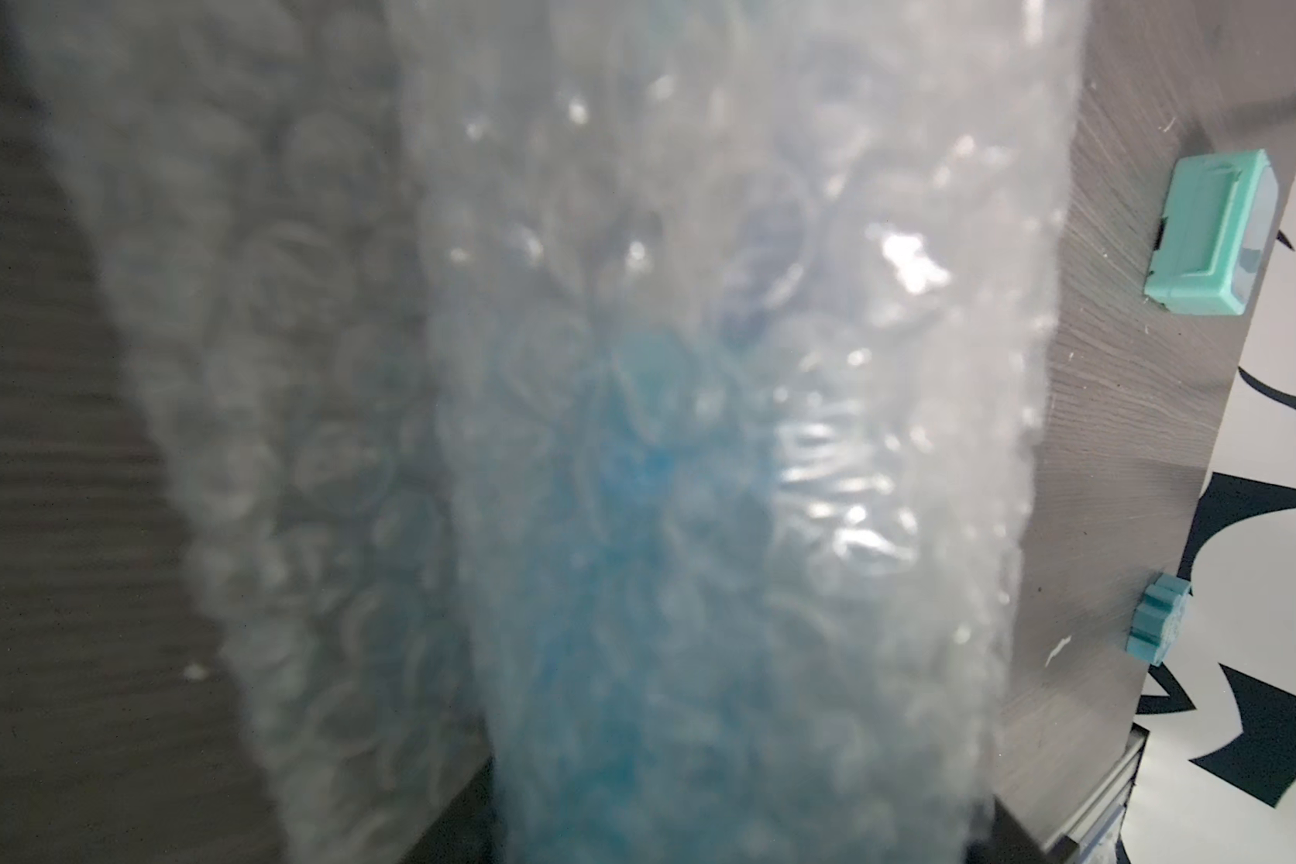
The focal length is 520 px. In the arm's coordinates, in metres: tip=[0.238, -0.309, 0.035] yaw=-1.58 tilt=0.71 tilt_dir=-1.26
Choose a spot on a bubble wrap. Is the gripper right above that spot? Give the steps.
Bubble wrap: pixel (226, 108)
Where the gripper would land: (649, 686)
Error right in the image ≈ -0.050 m
Error up in the image ≈ 0.093 m
Image right, in the arm's axes = (cos(yaw), sin(yaw)) = (cos(-1.58), sin(-1.58)) = (-0.009, -1.000)
Image up, in the arm's axes = (-sin(yaw), cos(yaw)) = (1.000, -0.009)
Move = error right · image right + error up · image up = -0.050 · (-0.009, -1.000) + 0.093 · (1.000, -0.009) = (0.093, 0.049) m
Goal = tip + move = (0.238, -0.309) + (0.093, 0.049) = (0.331, -0.260) m
Length of the move = √(0.093² + 0.049²) = 0.105 m
Lined up (within 0.02 m)? 0.105 ≥ 0.02, so no
